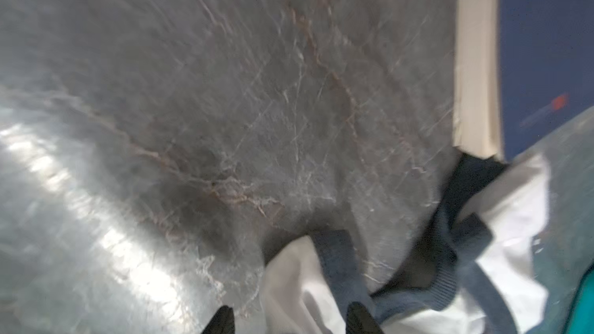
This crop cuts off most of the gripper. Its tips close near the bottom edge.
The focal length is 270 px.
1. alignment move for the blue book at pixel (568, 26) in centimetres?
right by 11.0, up by 9.0
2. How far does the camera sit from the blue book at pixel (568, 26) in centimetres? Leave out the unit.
10.5
